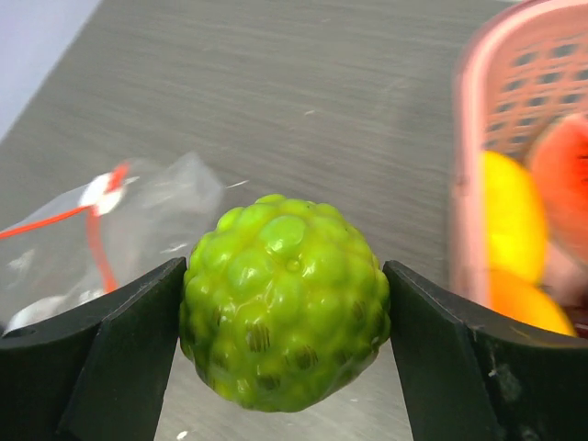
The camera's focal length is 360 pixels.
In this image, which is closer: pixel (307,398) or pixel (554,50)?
Pixel (307,398), by the look of it.
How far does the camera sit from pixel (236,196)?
The depth is 42.5 centimeters.
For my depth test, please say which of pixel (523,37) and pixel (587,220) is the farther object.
It would be pixel (587,220).
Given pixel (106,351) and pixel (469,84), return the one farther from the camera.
pixel (469,84)
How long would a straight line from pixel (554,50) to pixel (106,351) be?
Straight line: 29.4 centimeters.
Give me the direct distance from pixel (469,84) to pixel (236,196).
I'd say 27.7 centimeters.
